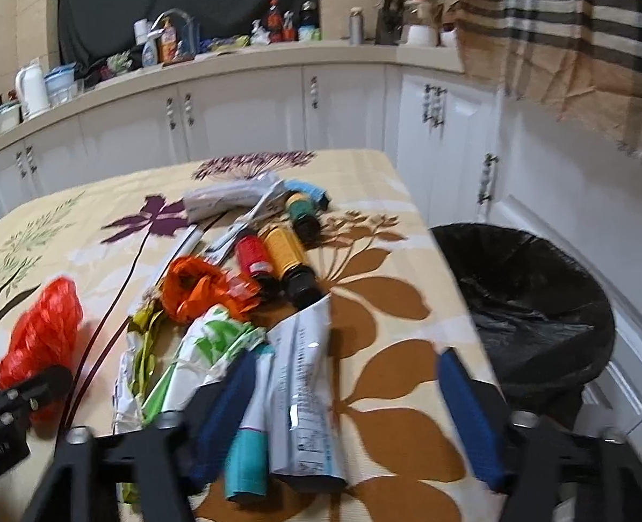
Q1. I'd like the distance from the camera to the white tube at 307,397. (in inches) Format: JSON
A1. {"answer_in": 4.8}

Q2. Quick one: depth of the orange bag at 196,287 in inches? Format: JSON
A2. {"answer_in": 6.8}

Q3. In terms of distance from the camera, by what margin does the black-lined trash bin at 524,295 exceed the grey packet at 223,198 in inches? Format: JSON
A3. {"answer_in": 4.7}

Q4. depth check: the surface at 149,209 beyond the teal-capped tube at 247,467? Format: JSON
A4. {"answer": true}

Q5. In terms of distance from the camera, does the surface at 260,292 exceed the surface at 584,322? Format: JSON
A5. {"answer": false}

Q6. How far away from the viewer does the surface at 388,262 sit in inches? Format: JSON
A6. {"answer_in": 9.2}

